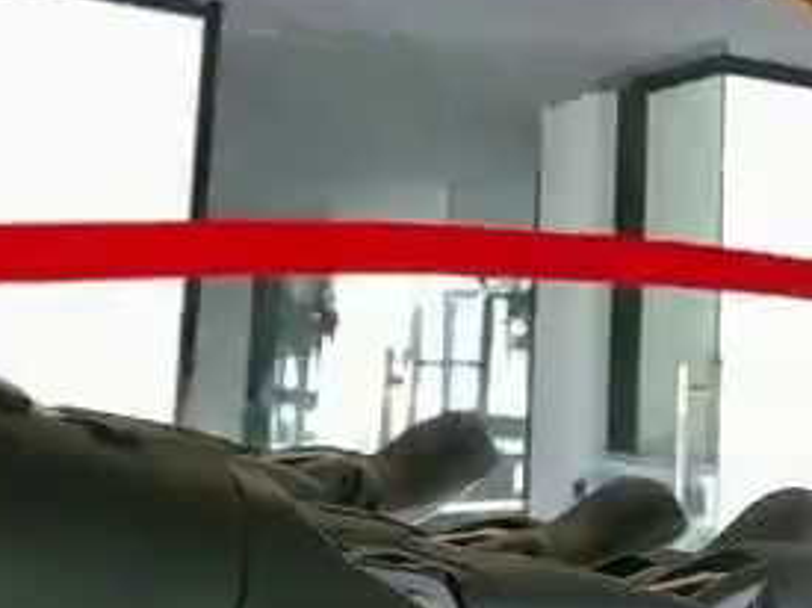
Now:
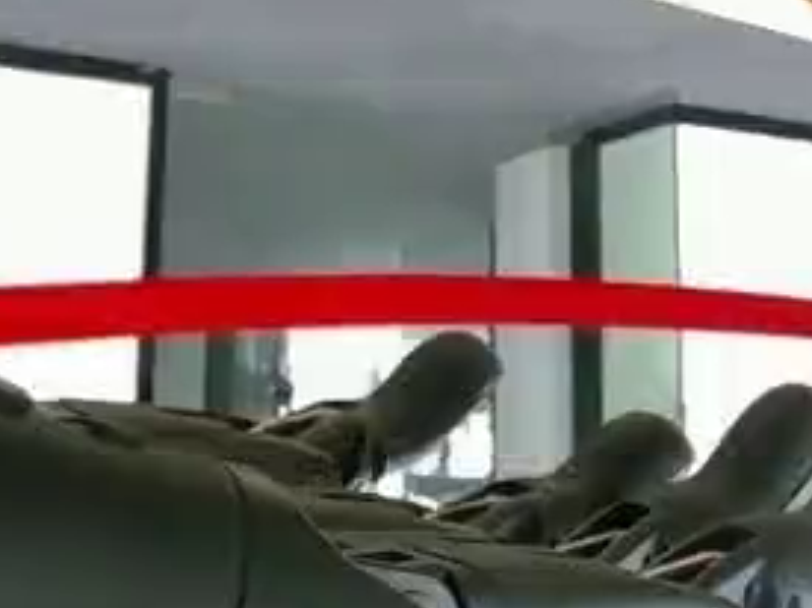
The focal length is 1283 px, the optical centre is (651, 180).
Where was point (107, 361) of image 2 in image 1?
[154, 301]
